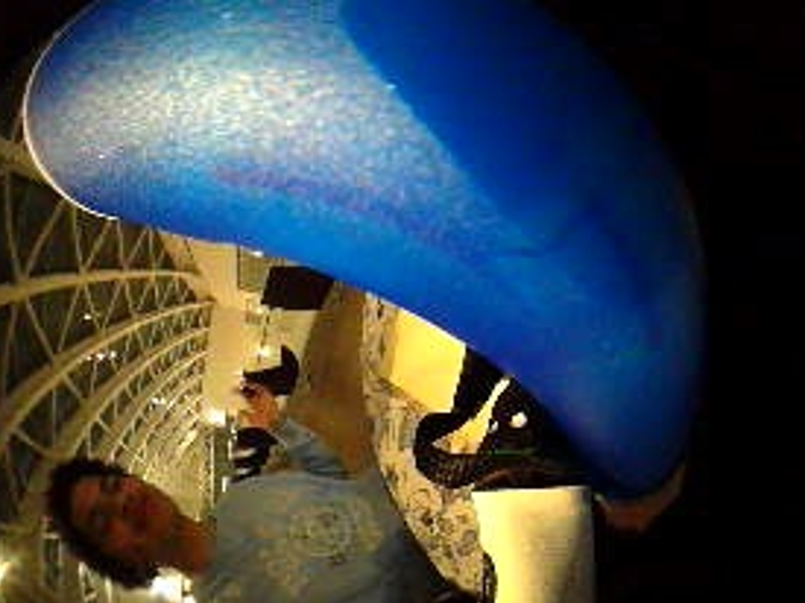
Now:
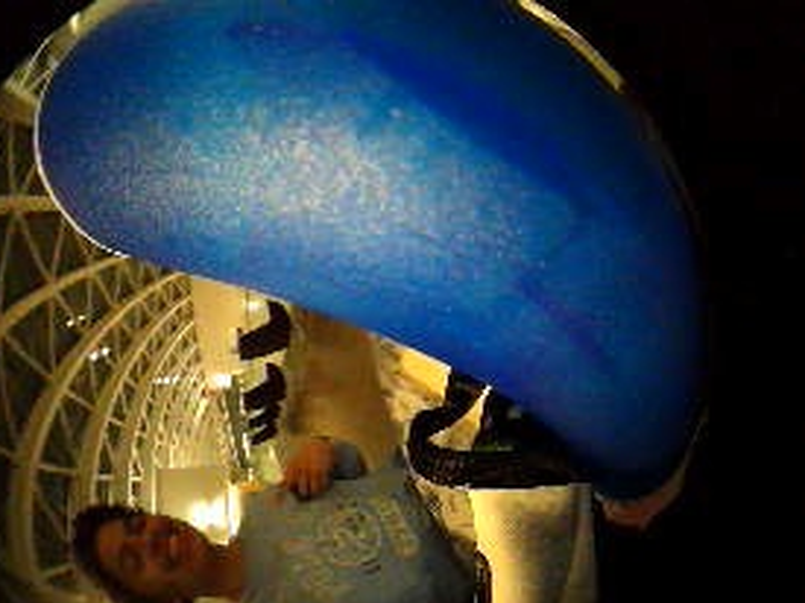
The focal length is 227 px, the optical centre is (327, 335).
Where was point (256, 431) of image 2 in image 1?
[238, 473]
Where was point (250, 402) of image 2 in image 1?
[242, 440]
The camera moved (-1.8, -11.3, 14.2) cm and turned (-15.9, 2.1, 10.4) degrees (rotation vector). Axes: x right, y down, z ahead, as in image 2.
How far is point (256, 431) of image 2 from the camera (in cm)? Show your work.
Match in image 1: (238, 473)
Lens distortion: too large to triangulate
Depth ~ 427.8 cm
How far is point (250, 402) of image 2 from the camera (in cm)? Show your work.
Match in image 1: (242, 440)
Lens distortion: too large to triangulate
Depth ~ 331.7 cm
